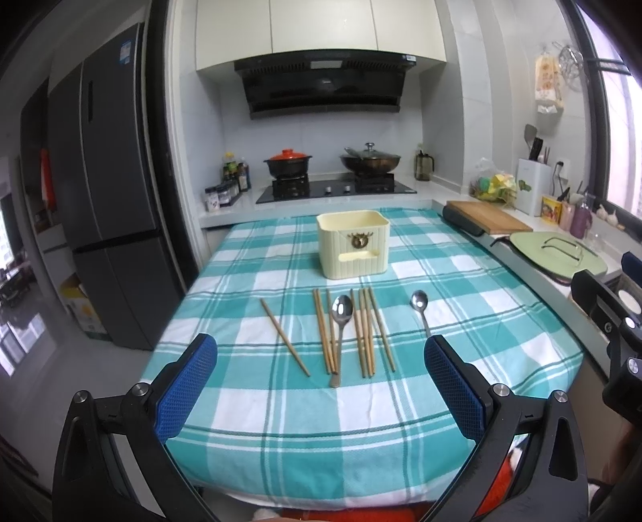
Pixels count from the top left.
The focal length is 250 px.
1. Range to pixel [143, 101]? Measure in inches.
Estimated at 25.4 in.
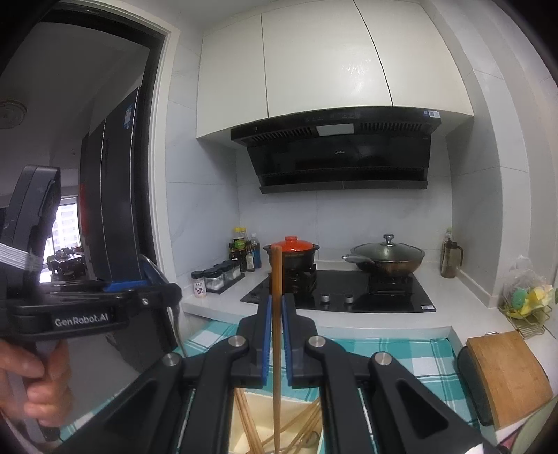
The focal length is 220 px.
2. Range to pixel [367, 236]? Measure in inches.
Estimated at 42.2 in.
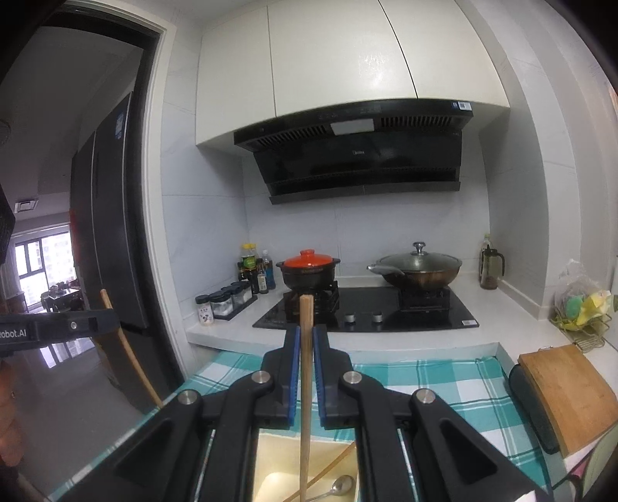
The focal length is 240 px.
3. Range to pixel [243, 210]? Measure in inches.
Estimated at 48.1 in.
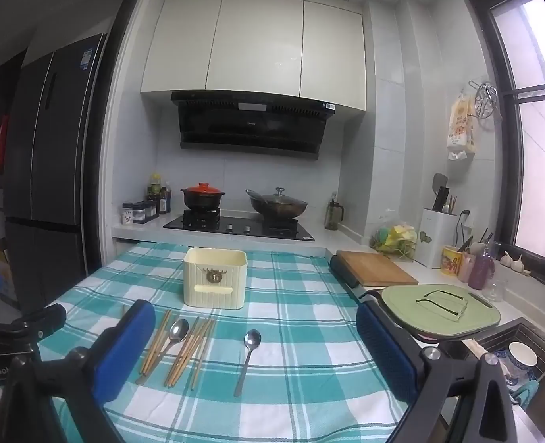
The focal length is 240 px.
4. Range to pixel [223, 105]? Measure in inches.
Estimated at 48.8 in.
